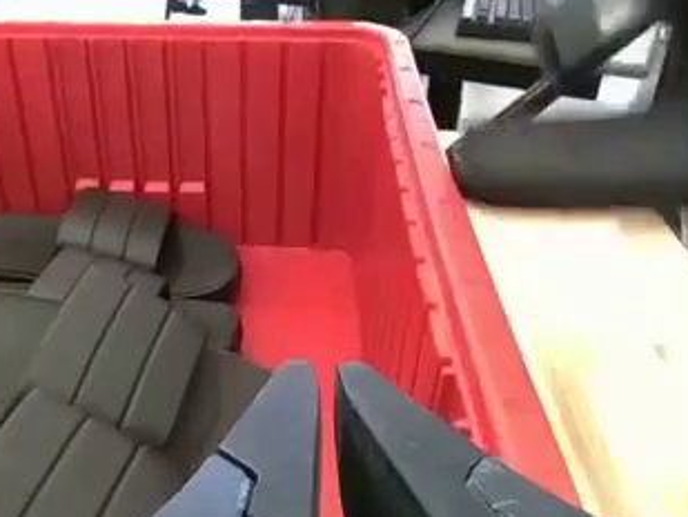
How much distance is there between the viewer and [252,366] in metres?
0.43

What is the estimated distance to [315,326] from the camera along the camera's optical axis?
0.58 meters

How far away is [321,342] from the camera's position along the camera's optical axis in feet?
1.84

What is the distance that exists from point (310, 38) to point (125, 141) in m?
0.18

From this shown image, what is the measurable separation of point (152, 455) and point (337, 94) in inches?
14.44

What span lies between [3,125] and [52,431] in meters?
0.41

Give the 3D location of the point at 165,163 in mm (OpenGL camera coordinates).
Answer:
(-160, 85, -632)

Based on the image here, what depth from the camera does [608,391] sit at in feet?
1.82

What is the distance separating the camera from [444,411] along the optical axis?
256 millimetres

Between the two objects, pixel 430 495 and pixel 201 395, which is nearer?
pixel 430 495

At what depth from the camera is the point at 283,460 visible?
0.236ft

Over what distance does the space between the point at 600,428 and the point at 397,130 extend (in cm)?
26.0

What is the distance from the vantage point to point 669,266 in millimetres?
721

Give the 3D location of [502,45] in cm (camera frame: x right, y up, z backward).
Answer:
(23.1, 31.6, -110.4)

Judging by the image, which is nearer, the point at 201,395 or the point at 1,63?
the point at 201,395

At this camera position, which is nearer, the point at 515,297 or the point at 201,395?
the point at 201,395

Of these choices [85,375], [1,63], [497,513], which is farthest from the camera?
[1,63]

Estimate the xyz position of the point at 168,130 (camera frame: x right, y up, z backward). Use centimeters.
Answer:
(-15.5, 11.2, -61.7)

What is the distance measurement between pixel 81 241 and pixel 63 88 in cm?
14.1

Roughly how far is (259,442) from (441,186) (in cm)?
28.5

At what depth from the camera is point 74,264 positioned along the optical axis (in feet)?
1.69

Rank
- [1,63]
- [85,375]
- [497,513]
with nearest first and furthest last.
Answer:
1. [497,513]
2. [85,375]
3. [1,63]

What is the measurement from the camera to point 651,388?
562 millimetres
